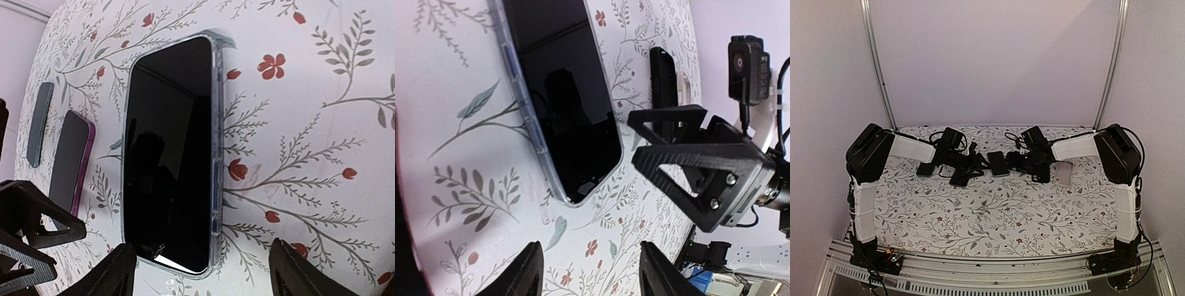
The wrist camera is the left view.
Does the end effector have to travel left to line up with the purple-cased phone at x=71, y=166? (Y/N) Y
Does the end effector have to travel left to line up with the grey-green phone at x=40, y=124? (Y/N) Y
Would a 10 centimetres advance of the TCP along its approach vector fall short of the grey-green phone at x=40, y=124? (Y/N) Y
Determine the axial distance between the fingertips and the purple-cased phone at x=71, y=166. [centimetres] 10.6 centimetres from the fingertips.
